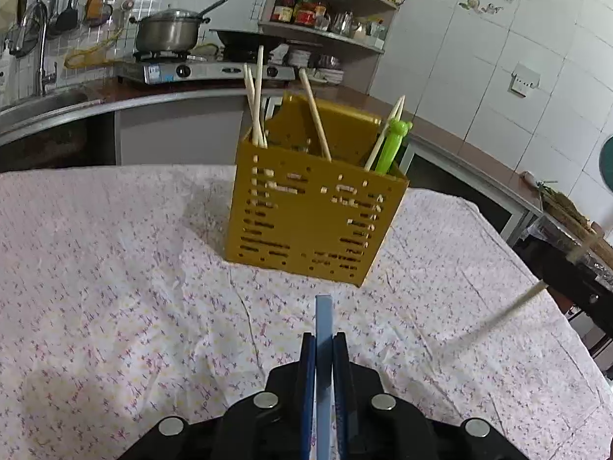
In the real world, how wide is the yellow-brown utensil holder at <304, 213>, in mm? Roughly 150 millimetres
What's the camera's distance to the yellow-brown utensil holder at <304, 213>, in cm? Roughly 27.5 centimetres
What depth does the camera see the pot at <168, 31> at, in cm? Roughly 71.0 centimetres
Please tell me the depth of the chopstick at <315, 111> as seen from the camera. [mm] Roughly 276 millimetres
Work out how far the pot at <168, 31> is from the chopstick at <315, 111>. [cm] Roughly 96.1 centimetres
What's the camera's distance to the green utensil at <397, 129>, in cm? Roughly 28.9 centimetres
